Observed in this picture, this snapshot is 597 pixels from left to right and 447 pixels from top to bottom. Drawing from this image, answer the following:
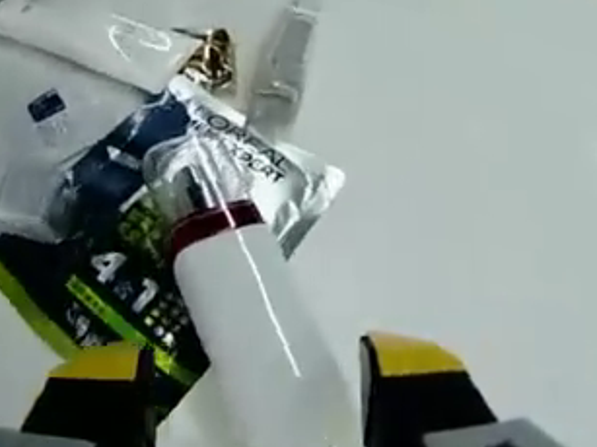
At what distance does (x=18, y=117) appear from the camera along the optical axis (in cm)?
19.5

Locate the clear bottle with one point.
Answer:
[286, 53]

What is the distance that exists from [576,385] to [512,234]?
105mm

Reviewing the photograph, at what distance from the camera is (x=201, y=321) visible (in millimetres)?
149

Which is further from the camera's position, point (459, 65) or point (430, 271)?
point (459, 65)

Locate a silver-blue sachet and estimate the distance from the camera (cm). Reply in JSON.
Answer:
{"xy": [234, 148], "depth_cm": 21.3}

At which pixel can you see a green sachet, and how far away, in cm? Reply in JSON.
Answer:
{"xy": [92, 286], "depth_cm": 16.1}

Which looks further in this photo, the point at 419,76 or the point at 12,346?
the point at 419,76

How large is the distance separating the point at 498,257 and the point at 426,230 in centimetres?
4.9

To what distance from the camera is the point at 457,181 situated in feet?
0.784

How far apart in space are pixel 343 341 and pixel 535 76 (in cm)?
31.7

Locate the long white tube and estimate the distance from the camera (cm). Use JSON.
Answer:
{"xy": [72, 39], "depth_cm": 21.1}

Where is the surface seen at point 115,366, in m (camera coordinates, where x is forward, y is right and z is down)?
(0.089, -0.043, 0.036)

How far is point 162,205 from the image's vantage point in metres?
0.180

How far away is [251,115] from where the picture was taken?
0.755ft

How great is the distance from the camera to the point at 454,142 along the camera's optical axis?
255mm

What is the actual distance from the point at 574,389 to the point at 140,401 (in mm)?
230

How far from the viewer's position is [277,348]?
14.5 centimetres

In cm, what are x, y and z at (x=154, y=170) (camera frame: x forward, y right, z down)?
(19.1, -7.1, -2.5)

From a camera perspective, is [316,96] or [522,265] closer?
[522,265]

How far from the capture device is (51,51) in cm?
21.7
